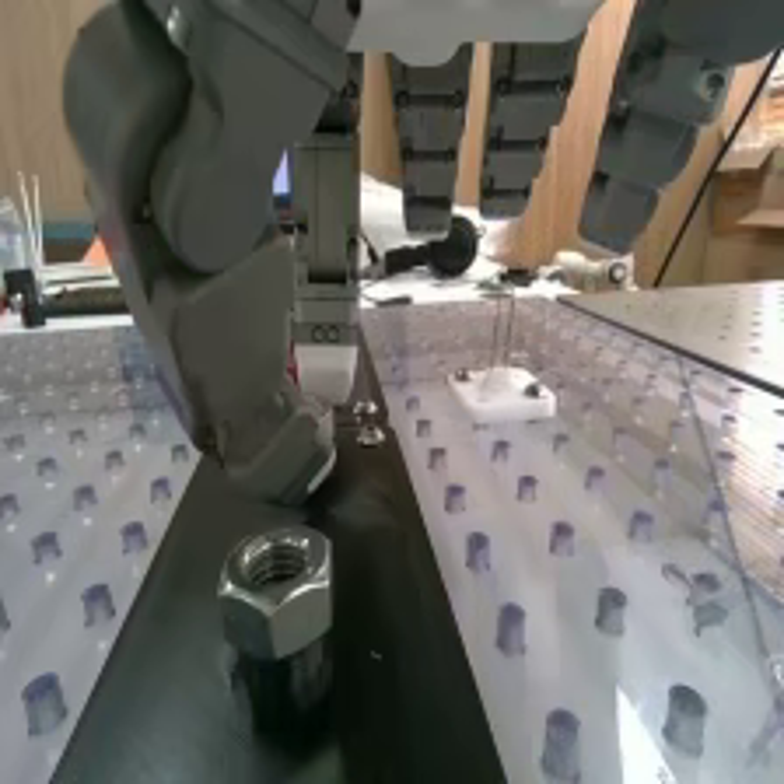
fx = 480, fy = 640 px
Not the length, the width: how wide is the large hex nut? [millimetres] 18
